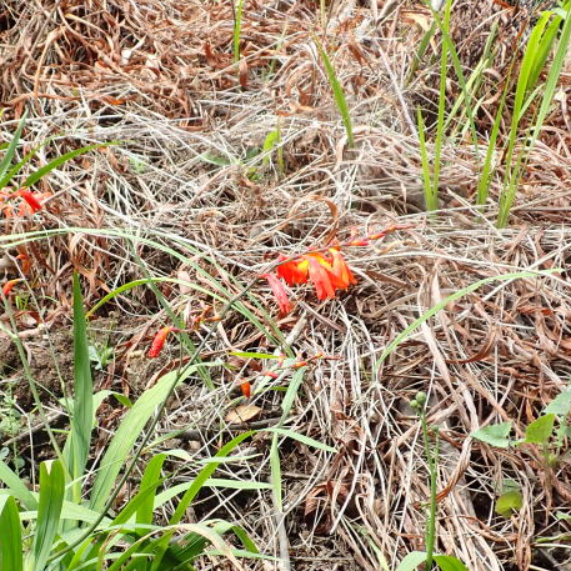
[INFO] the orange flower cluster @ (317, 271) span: 123 mm
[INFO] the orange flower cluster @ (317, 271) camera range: 1028 mm
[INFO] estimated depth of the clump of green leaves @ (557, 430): 980 mm
